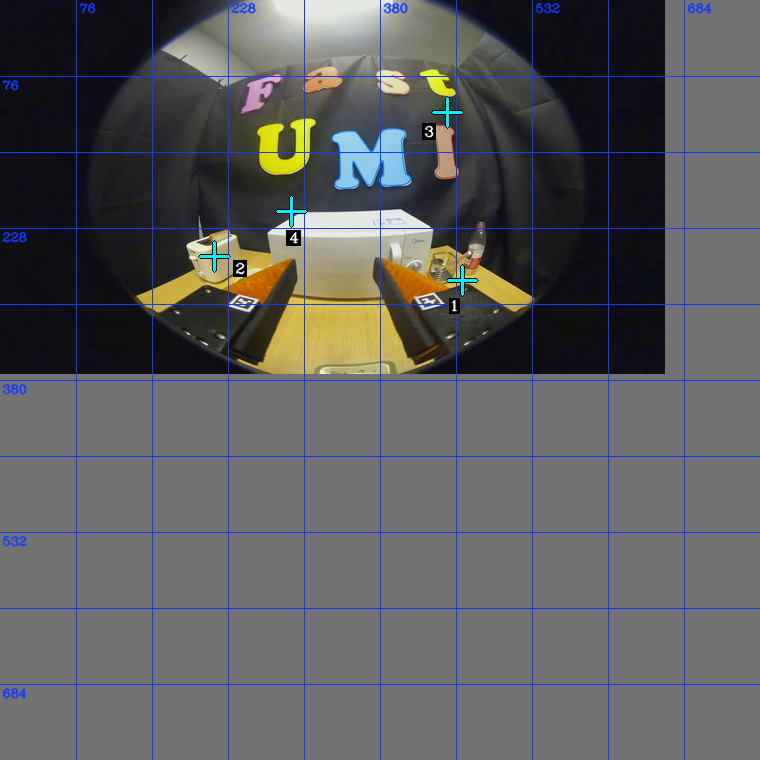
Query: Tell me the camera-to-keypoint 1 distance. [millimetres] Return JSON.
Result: {"estimate_mm": 360}
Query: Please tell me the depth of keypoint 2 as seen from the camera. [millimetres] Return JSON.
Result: {"estimate_mm": 420}
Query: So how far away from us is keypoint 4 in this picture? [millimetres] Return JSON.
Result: {"estimate_mm": 777}
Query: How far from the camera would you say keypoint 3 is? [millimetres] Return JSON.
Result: {"estimate_mm": 656}
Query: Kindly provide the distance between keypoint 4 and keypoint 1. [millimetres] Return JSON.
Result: {"estimate_mm": 777}
